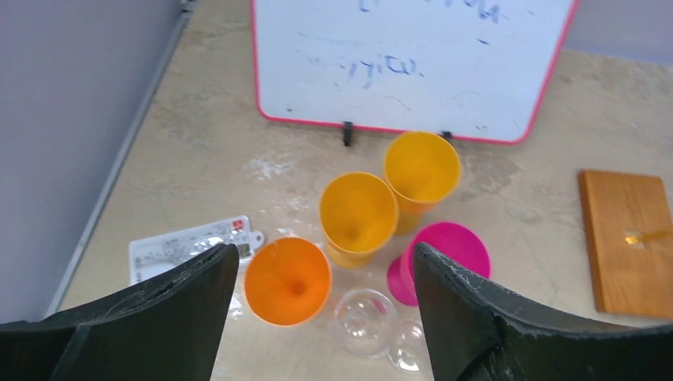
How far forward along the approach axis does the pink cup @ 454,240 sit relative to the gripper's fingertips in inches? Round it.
5 in.
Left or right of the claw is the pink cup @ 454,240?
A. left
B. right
B.
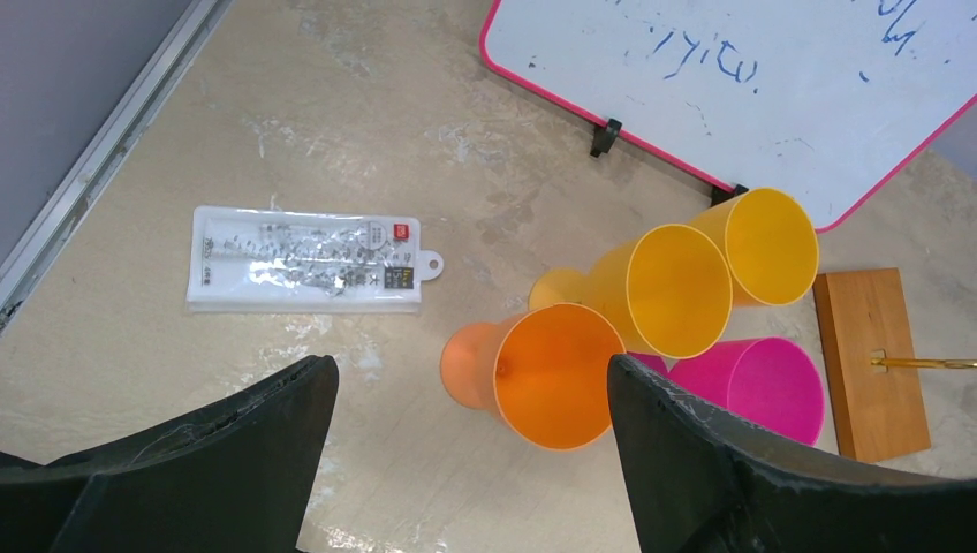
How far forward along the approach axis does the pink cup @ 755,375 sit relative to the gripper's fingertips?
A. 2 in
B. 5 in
B.
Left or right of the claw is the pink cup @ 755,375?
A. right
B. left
A.
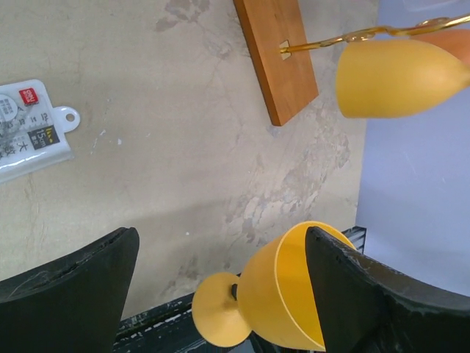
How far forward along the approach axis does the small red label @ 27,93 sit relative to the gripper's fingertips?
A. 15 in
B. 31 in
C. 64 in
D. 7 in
D.
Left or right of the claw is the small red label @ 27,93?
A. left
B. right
A.
